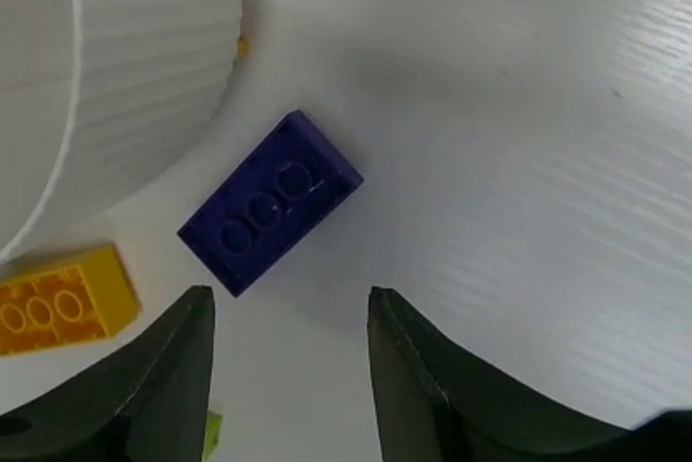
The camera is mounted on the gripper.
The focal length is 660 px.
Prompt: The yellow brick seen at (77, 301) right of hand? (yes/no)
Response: no

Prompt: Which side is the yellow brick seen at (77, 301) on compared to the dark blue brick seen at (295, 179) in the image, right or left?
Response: left

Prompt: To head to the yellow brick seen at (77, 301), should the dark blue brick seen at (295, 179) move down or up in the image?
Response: down

